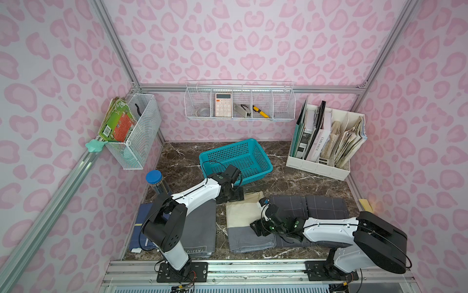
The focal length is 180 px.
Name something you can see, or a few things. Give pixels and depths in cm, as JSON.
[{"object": "white file organizer", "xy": [325, 140], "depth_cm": 94.8}, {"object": "grey stapler", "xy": [244, 112], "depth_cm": 91.3}, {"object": "green folder", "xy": [299, 129], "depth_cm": 89.3}, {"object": "pink white calculator", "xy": [223, 109], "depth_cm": 96.8}, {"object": "stack of paper envelopes", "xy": [348, 143], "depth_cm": 94.0}, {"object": "blue lidded pencil jar", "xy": [154, 178], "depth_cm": 80.8}]
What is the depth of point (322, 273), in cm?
73.8
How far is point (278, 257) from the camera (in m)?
0.787
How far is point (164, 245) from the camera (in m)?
0.451
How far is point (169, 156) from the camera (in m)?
1.160
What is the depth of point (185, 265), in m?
0.648
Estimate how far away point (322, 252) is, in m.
0.795
